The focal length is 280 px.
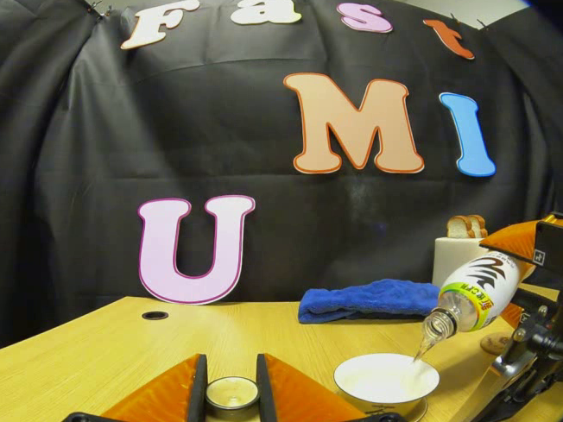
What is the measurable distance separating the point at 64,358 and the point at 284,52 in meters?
0.95

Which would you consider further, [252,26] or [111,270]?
[252,26]

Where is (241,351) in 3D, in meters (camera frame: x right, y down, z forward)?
(-0.047, 0.214, 0.324)

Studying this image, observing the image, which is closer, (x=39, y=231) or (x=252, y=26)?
(x=39, y=231)

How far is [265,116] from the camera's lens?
68.5cm

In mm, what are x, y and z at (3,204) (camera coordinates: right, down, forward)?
(-569, -35, 356)

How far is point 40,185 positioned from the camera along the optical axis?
0.45m

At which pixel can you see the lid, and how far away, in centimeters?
(231, 393), 9.9 centimeters

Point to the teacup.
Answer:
(386,379)

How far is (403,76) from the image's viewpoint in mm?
728

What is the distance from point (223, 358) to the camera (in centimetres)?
29.8

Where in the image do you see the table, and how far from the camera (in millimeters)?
(96, 360), 231 millimeters

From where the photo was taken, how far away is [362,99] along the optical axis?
70.3cm

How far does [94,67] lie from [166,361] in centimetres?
90.0

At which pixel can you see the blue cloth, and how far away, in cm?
(368, 299), 45.1 cm

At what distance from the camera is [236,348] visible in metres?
0.34

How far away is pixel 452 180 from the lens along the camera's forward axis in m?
0.70

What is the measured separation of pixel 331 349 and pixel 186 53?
0.93 metres

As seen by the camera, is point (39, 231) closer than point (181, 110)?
Yes

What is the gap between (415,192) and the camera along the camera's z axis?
684 millimetres

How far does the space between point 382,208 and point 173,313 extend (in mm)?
566
